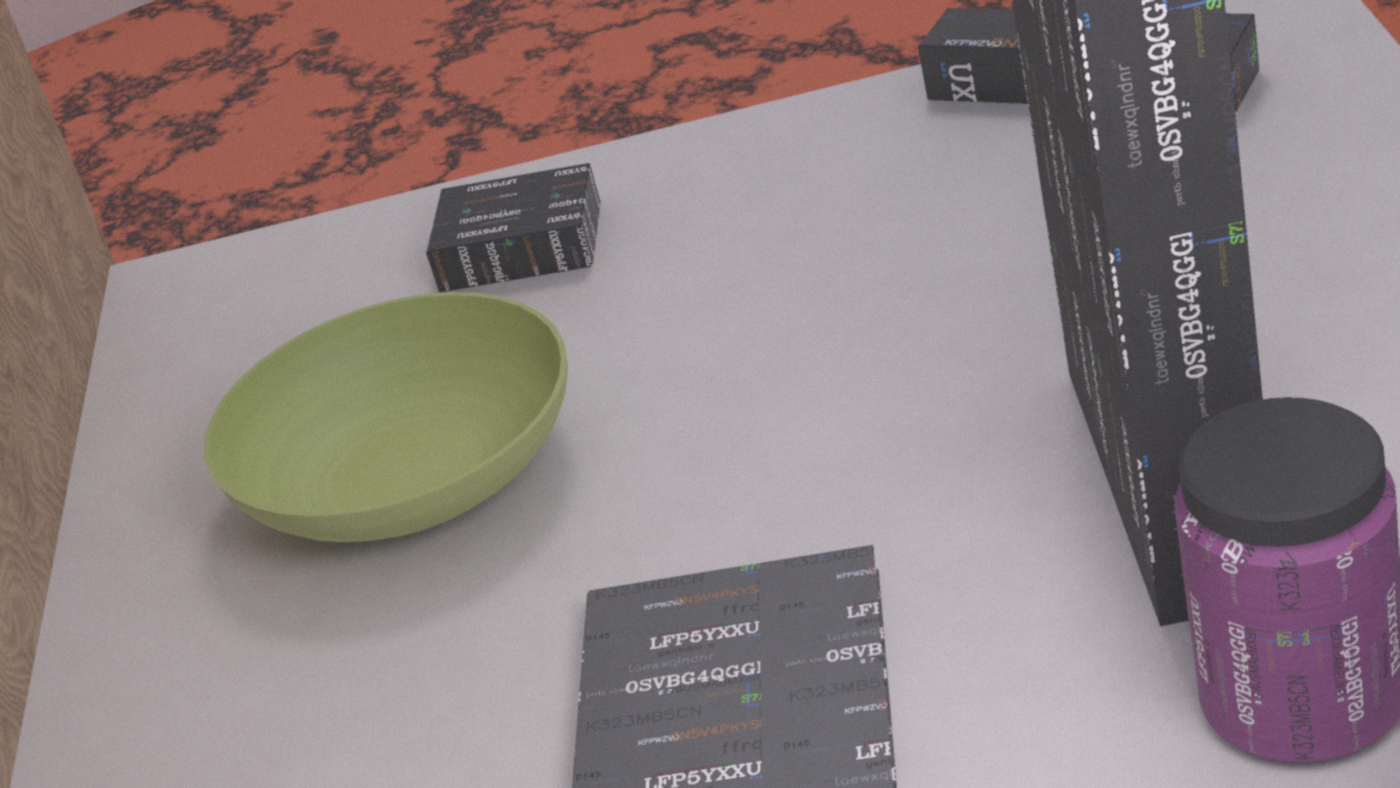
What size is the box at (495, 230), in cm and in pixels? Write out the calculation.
Physical size ≈ 9.6 cm
Edge pixels: (428, 242), (598, 213)
Size in pixels = √((598 − 428)² + (242 − 213)²) = 172 px
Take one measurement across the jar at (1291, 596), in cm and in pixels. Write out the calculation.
Physical size ≈ 13.6 cm
Edge pixels: (1279, 398), (1301, 761)
Size in pixels = √((1301 − 1279)² + (761 − 398)²) = 364 px
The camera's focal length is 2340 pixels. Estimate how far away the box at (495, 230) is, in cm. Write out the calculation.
Depth = focal length × physical size / size in pixels = 2340 × 9.6 / 172 = 130.6 cm
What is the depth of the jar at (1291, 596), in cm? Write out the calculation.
Depth = focal length × physical size / size in pixels = 2340 × 13.6 / 364 = 87.4 cm
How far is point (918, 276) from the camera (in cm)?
121.3
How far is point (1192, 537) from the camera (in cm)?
84.2
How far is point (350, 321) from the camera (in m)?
1.211
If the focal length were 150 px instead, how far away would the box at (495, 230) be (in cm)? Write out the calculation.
Depth = focal length × physical size / size in pixels = 150 × 9.6 / 172 = 8.4 cm
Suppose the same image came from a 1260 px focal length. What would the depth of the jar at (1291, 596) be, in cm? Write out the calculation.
Depth = focal length × physical size / size in pixels = 1260 × 13.6 / 364 = 47.1 cm
